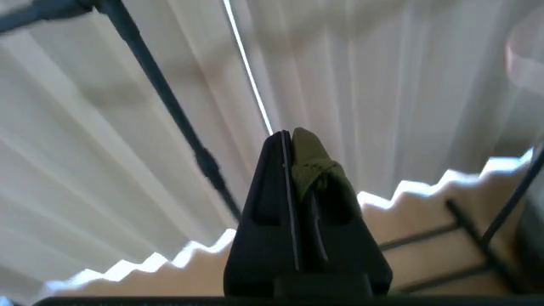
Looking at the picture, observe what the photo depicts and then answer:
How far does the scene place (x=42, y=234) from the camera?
3.305ft

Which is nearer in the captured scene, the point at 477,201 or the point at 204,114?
the point at 204,114

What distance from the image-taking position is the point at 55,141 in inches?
29.09

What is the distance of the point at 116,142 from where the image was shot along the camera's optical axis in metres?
0.772

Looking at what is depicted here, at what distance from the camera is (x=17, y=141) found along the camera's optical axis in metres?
0.717

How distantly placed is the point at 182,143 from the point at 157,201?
0.306m

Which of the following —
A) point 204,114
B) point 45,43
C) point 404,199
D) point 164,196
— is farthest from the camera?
point 404,199

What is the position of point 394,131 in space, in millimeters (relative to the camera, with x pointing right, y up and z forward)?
(415, 69, 883)

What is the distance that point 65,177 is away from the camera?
0.825 metres

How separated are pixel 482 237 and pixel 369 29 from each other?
863 mm

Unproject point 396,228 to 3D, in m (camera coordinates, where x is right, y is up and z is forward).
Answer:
(0.529, -0.304, 1.108)

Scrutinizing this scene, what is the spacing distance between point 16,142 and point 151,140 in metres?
0.328

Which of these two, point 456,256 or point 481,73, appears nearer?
point 481,73

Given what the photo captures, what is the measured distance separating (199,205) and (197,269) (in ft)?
1.187

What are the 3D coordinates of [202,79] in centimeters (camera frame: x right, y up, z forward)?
(-15.5, 18.1, 68.4)

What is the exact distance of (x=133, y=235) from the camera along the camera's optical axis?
109.1 cm

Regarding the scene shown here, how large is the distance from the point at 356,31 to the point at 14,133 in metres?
0.879

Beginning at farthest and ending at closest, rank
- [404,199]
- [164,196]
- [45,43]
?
[404,199] > [164,196] > [45,43]

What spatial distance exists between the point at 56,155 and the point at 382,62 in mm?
913

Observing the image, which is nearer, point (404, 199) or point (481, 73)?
point (481, 73)

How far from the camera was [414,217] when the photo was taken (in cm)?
112.0

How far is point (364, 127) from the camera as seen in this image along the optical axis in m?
0.870

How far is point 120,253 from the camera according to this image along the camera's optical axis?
1.180 m
